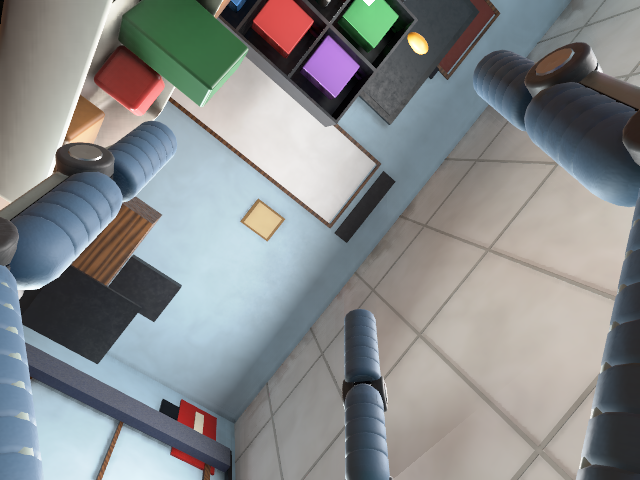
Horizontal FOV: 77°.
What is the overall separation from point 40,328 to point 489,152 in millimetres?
3767

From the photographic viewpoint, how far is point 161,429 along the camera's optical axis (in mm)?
3513

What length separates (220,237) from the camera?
4091mm

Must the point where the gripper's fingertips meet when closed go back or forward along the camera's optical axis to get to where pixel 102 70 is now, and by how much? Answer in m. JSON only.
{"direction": "forward", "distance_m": 0.077}

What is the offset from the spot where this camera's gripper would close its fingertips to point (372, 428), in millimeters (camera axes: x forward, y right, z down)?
(-16, 14, 89)

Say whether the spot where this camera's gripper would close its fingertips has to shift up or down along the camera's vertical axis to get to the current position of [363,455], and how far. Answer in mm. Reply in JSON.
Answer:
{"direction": "down", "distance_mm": 95}

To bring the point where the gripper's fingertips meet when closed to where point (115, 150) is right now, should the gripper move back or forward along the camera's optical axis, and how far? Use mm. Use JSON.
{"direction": "back", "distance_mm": 40}

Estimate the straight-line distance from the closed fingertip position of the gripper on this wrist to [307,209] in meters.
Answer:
4.05

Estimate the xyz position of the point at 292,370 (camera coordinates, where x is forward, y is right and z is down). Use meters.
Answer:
(4.238, -0.290, 1.375)

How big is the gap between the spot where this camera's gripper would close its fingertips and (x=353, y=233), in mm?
4221

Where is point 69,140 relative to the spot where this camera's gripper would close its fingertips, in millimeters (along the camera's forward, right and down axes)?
(55, -143, -36)

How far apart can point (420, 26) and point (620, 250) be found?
2.90 meters

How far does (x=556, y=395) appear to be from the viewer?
191.5cm

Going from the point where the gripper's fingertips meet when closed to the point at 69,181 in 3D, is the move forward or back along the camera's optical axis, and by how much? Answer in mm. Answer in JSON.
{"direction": "back", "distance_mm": 59}

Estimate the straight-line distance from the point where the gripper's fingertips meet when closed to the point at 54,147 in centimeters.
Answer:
12.9

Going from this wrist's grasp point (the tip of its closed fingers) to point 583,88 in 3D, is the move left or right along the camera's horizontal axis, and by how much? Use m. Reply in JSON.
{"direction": "right", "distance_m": 0.052}

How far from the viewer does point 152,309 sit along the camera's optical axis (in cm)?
325.2

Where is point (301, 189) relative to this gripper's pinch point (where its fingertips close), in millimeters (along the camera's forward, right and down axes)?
(3985, -197, -503)

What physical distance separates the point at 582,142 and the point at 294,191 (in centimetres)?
410.3

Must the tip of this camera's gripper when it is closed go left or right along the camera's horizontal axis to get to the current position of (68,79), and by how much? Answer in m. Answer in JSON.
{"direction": "left", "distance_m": 0.104}
